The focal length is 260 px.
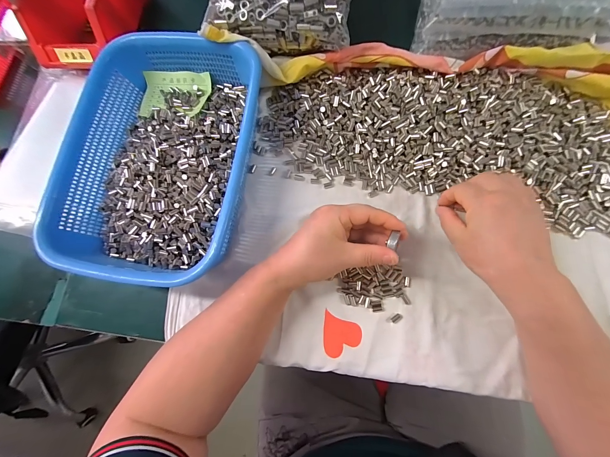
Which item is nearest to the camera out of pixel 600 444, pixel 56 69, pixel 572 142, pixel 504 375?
pixel 600 444

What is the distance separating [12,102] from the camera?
43.3cm

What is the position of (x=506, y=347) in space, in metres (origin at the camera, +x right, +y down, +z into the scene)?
(0.203, 0.121, 0.263)

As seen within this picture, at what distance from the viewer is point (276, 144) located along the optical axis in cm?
34.4

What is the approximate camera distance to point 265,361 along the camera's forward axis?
287mm

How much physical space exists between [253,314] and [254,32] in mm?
314

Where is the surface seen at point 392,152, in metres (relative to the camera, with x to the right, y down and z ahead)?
(0.105, -0.091, 0.313)

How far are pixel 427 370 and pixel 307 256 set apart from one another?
17.5 centimetres

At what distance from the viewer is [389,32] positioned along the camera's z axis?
46.1cm

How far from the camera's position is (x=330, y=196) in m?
0.323

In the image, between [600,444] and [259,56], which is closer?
[600,444]

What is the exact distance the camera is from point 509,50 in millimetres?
297

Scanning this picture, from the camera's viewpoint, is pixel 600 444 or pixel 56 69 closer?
pixel 600 444

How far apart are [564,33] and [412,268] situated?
0.301 meters

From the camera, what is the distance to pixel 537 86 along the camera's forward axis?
1.013 ft

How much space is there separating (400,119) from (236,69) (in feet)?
0.700

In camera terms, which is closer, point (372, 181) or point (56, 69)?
point (372, 181)

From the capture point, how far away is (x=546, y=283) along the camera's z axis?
213mm

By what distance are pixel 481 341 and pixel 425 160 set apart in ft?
0.670

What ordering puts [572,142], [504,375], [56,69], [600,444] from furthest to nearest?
[56,69] → [572,142] → [504,375] → [600,444]

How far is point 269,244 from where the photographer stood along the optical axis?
0.305 meters

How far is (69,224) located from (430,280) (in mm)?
407

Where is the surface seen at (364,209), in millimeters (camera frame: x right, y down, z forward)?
(56, -18, 248)
